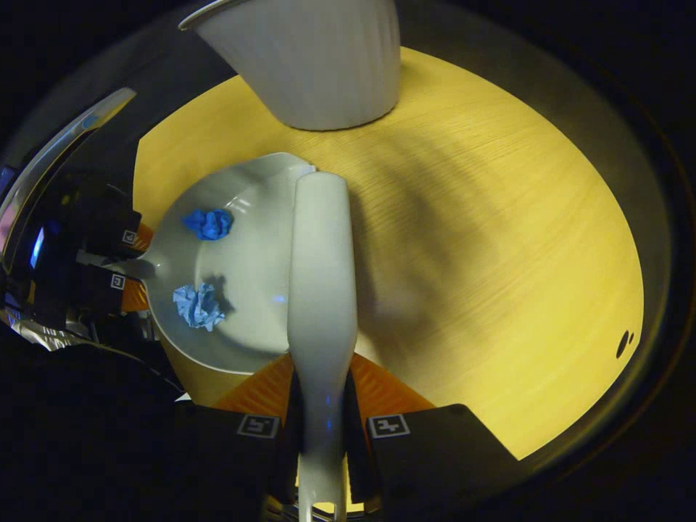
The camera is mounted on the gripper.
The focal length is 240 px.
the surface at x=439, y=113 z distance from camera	20 cm.
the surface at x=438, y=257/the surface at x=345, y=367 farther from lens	The surface at x=438, y=257.
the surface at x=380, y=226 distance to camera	20 cm.
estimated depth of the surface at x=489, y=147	19 cm.
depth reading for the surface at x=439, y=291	18 cm.
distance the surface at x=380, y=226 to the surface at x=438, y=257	6 cm.
